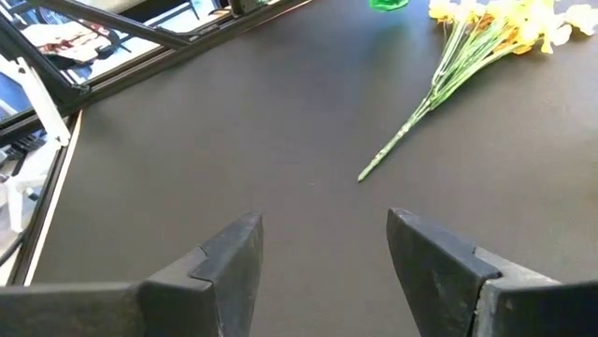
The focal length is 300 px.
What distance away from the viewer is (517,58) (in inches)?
11.90

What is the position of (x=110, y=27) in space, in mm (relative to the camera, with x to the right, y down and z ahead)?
(-328, -238, 504)

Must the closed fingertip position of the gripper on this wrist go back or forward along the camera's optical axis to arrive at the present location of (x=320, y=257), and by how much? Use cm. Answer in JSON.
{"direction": "forward", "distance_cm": 11.3}

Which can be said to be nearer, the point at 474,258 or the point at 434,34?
the point at 474,258

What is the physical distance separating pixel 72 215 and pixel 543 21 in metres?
0.531

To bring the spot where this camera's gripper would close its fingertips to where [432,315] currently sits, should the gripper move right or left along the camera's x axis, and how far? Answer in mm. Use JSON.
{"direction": "right", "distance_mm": 22}

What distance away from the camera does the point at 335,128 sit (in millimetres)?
312

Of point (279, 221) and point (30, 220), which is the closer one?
point (279, 221)

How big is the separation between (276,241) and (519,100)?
0.244 m

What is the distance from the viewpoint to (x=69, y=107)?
1.773 ft

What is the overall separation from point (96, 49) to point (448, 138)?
267.8 centimetres

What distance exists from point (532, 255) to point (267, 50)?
0.434 meters

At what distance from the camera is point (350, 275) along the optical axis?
0.208m

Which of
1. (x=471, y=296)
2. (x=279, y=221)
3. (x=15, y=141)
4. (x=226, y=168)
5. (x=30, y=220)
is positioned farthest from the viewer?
(x=15, y=141)

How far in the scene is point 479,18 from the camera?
0.320 meters

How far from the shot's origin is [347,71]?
1.231 feet

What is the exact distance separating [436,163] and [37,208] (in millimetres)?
462

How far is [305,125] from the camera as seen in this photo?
0.328m

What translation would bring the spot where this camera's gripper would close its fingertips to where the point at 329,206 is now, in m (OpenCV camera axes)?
(0.009, 0.012, 0.141)

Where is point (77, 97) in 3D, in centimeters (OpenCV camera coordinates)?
(-41.3, -12.8, 54.1)

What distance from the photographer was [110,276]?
0.882 feet

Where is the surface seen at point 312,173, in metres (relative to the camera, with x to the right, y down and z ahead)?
(0.006, 0.004, 0.280)

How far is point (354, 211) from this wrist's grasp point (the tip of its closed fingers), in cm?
13.5

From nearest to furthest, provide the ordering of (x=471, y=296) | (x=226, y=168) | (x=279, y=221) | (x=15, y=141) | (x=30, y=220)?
(x=471, y=296) < (x=279, y=221) < (x=226, y=168) < (x=30, y=220) < (x=15, y=141)

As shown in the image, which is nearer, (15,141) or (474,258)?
(474,258)

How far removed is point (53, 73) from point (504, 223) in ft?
2.190

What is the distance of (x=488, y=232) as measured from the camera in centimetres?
19.9
